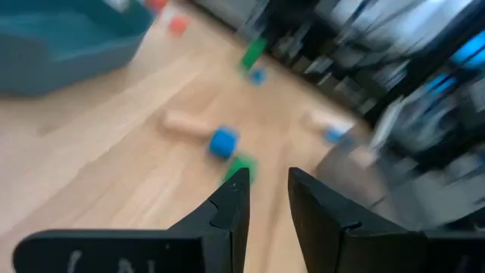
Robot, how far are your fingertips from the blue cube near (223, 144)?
That's about 19.6 centimetres.
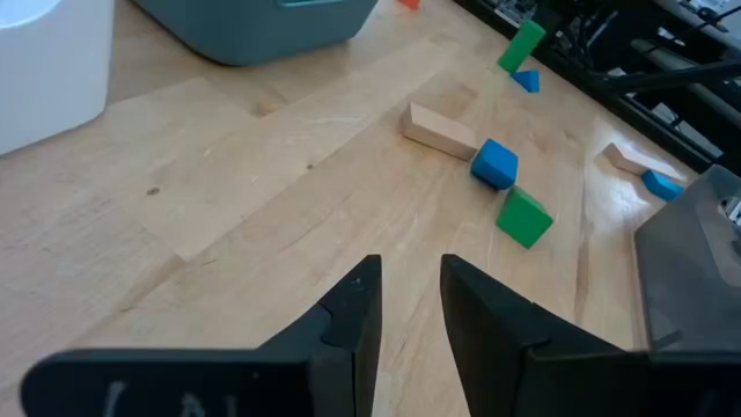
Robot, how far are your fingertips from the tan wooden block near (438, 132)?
That's about 19.9 centimetres.
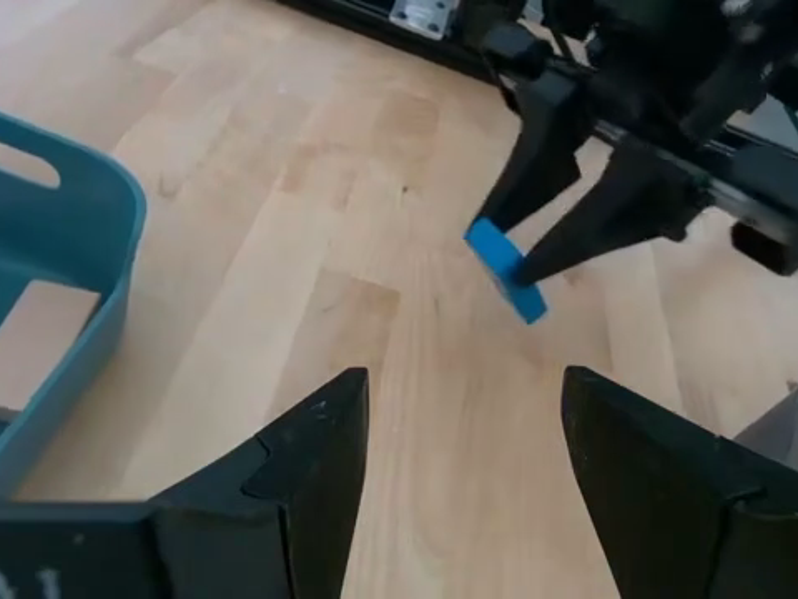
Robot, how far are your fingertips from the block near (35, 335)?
That's about 20.4 centimetres.
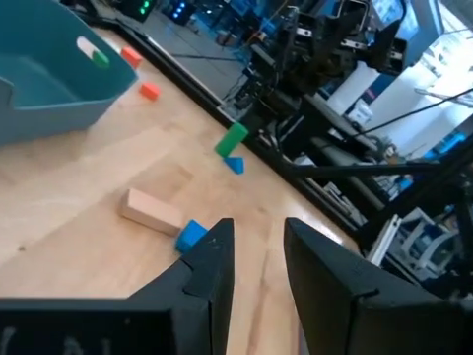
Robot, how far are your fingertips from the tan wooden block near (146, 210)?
That's about 21.5 centimetres.
